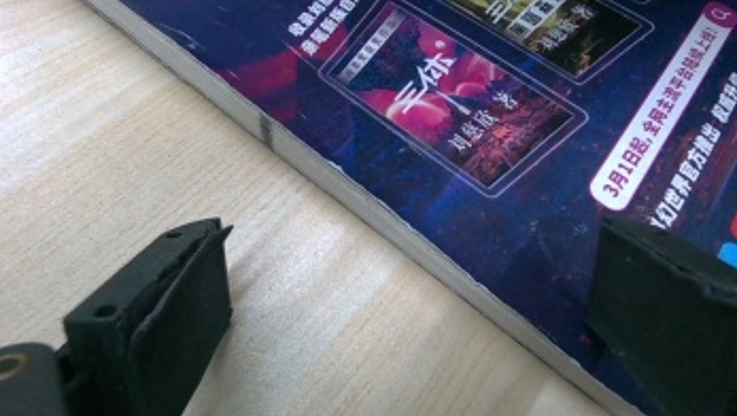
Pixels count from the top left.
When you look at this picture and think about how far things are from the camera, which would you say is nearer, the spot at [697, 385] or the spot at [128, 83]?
spot at [697, 385]
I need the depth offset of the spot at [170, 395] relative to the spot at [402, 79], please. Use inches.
-2.2
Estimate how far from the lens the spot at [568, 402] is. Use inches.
3.9
